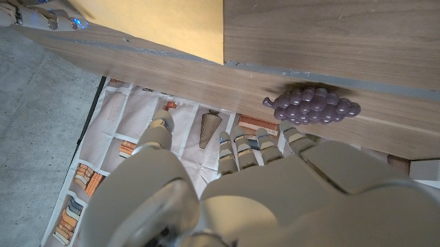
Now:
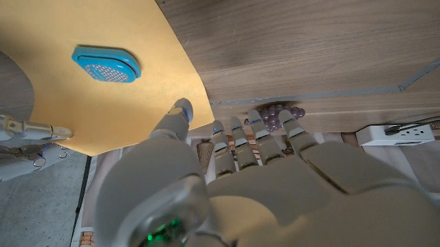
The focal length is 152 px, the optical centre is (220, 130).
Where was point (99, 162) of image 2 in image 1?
[105, 102]
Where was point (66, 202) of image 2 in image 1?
[71, 130]
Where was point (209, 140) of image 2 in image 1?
[217, 113]
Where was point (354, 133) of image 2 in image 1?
[409, 161]
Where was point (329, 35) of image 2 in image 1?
out of view
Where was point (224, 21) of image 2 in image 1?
out of view
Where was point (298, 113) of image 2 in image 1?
[348, 109]
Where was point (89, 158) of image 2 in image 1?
[98, 95]
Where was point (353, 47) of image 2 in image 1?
out of view
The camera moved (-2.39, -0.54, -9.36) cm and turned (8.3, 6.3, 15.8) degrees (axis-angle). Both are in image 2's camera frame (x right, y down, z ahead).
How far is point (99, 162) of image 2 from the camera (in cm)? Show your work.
Match in image 1: (105, 102)
Lens distortion: small
Corrected for the turn = (105, 102) rotated by (-8.3, -6.3, -15.8) degrees = (76, 160)
Shift in x = 76 - 99 = -23 px
Pixels from centre = 76 - 220 = -144 px
Depth = (focal length * move right - pixels from centre * move ahead) / shift = (152 * (-2.39) - (-144) * (-9.36)) / (-23) = (-363.28 - 1347.84) / (-23) = -1711.12 / (-23) = 74.4 cm
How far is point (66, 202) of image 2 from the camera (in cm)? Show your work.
Match in image 1: (71, 130)
Lens distortion: small, but non-square pixels can throw off triangulation
Depth by eye ≈ 75.6 cm
